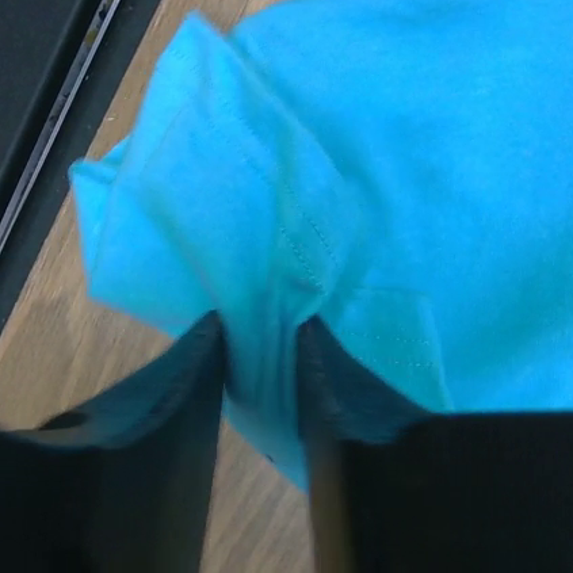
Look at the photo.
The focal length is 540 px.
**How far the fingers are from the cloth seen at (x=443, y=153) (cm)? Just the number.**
6.8

